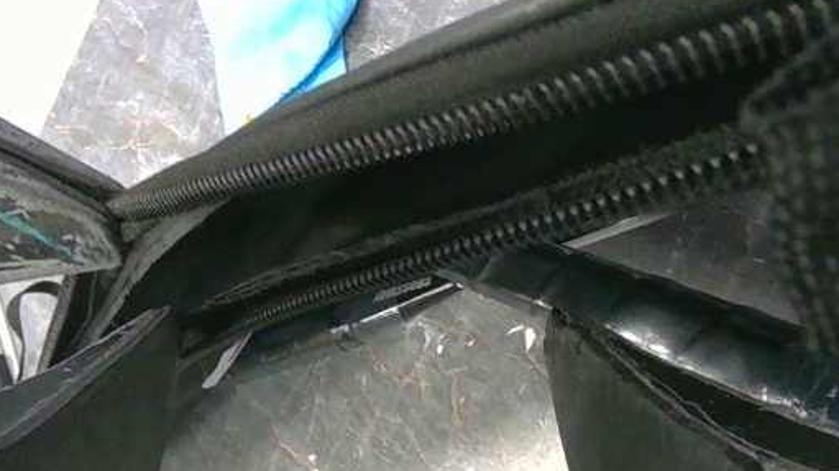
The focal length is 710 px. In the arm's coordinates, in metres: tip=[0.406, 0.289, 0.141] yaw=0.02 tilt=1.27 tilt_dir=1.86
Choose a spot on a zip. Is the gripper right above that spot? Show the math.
Zip: at (409, 138)
Spot straight below the gripper: (361, 323)
Error right in the image ≈ 0.042 m
Error up in the image ≈ 0.017 m
Image right, in the arm's axes = (cos(yaw), sin(yaw)) = (cos(0.02), sin(0.02)) = (1.000, 0.020)
Image up, in the arm's axes = (-sin(yaw), cos(yaw)) = (-0.020, 1.000)
Move = error right * image right + error up * image up = 0.042 * (1.000, 0.020) + 0.017 * (-0.020, 1.000) = (0.042, 0.018) m
New position = tip + move = (0.406, 0.289) + (0.042, 0.018) = (0.448, 0.307) m
Length of the move = sqrt(0.042^2 + 0.018^2) = 0.046 m
Lined up (within 0.02 m)? 0.046 >= 0.02, so no
